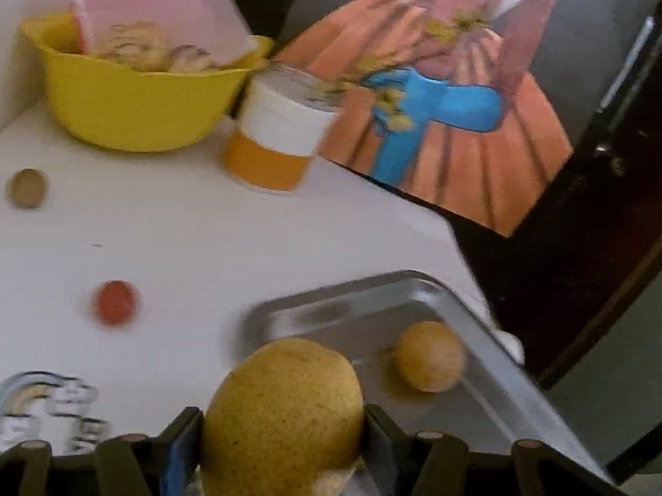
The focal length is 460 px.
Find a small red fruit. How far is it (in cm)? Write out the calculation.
Pixel: (116, 298)
Edges: (116, 280), (116, 325)
Size in the image = 325 − 280 = 45 px
Physical size ≈ 2.4 cm
Distance from the camera = focal length × physical size ÷ size in the image = 460 × 2.4 ÷ 45 = 24.5 cm
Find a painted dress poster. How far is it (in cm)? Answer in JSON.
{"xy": [478, 61], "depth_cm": 64.1}
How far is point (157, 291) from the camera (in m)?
0.27
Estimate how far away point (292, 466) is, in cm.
11.3
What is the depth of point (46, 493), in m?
0.07
